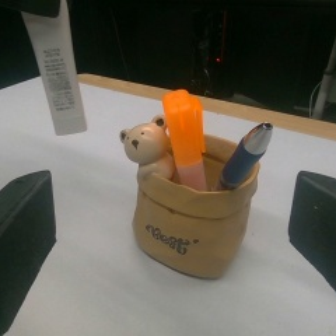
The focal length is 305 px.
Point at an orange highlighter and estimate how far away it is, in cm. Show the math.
Position in the image: (187, 137)
Endpoints: (181, 89), (189, 186)
Size in pixels = √((189 − 181)² + (186 − 89)²) = 97 px
Actual size ≈ 5.6 cm
Distance = focal length × actual size / size in pixels = 305 × 5.6 / 97 = 17.6 cm
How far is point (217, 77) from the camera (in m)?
2.04
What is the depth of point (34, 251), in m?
0.08
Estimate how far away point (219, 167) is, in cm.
22.9
